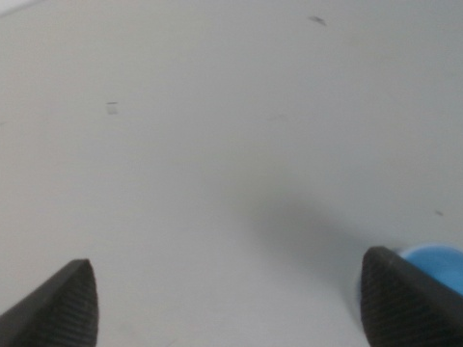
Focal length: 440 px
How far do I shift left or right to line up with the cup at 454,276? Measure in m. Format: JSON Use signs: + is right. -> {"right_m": 0.188}
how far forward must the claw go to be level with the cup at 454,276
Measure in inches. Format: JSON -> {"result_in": 8.0}
